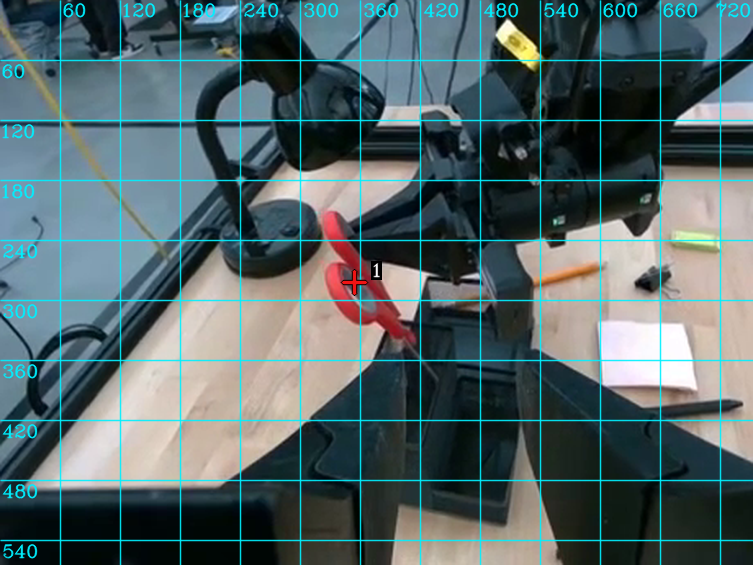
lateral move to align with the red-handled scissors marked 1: 4 cm left
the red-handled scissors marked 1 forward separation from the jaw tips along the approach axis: 20 cm
